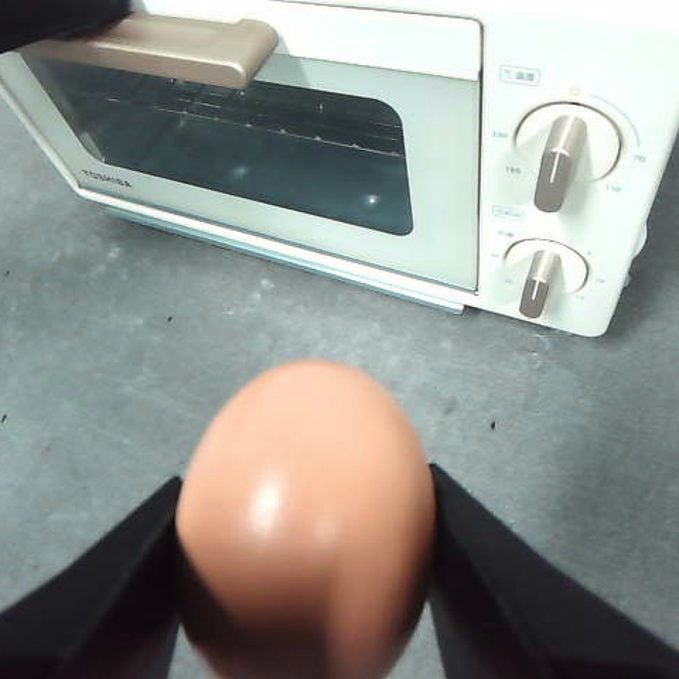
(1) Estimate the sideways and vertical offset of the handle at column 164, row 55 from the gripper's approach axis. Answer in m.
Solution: left 0.05 m, up 0.08 m
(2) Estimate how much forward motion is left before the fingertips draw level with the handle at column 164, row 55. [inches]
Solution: 7 in
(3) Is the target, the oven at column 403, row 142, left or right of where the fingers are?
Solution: right
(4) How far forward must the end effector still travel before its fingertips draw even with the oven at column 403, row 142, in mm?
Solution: 186 mm
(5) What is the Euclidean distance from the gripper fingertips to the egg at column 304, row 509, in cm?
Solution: 4 cm
